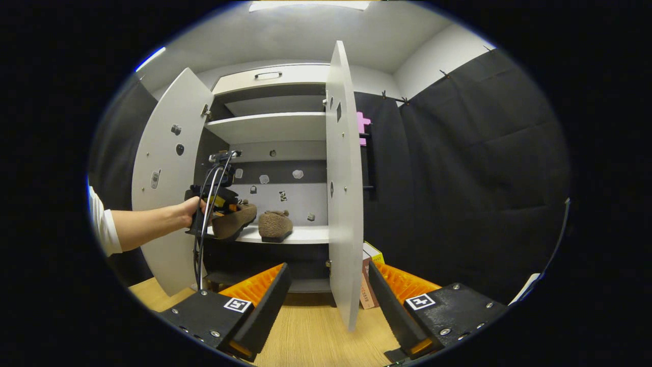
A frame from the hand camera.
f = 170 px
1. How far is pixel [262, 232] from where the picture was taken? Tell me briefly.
Pixel [262, 232] sits 16.6 inches from the camera.
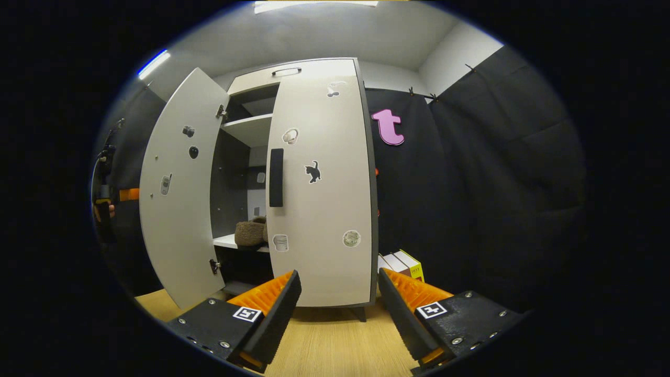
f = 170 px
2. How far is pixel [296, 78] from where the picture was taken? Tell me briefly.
Pixel [296, 78] sits 17.6 inches from the camera.
